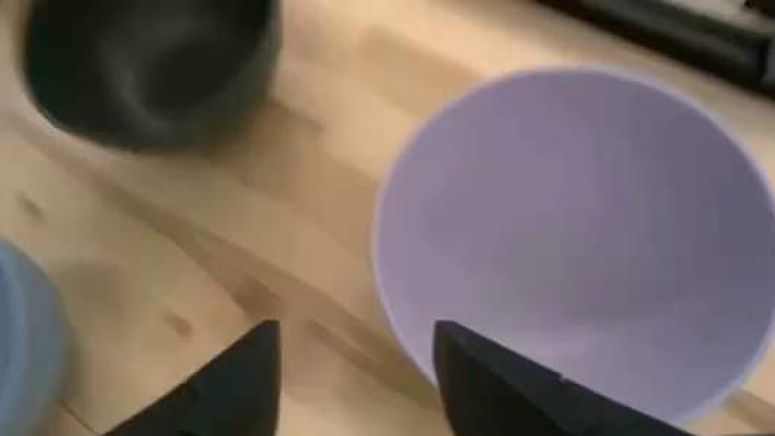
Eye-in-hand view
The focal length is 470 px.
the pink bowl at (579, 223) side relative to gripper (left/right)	Right
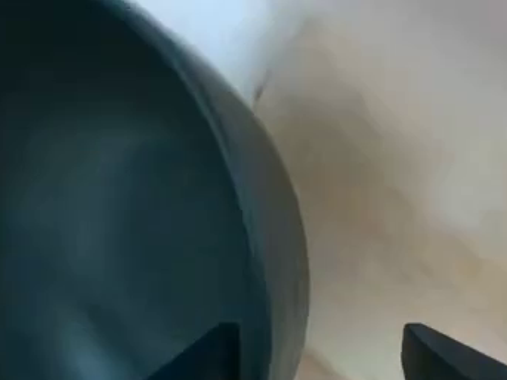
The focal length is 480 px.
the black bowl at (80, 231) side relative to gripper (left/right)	Left
